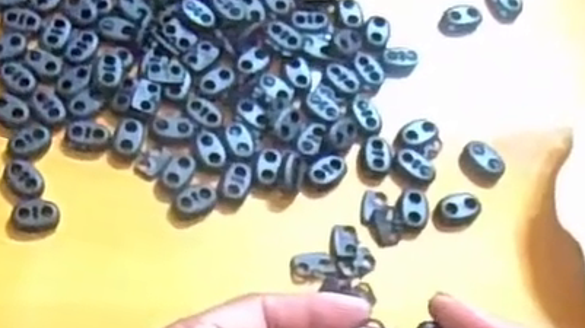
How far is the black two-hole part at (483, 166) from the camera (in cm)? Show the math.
Opposite edges: (464, 145), (499, 179)
Real size ≈ 2.4 cm
Size in pixels = sqrt((499 - 464)^2 + (179 - 145)^2) = 49 px
Focal length ≈ 870 px
Distance = focal length * real size / size in pixels = 870 * 2.4 / 49 = 42.6 cm
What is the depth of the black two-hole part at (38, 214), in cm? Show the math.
Opposite edges: (10, 216), (60, 216)
Real size ≈ 2.3 cm
Size in pixels = 60 - 10 = 50 px
Distance = focal length * real size / size in pixels = 870 * 2.3 / 50 = 40.0 cm
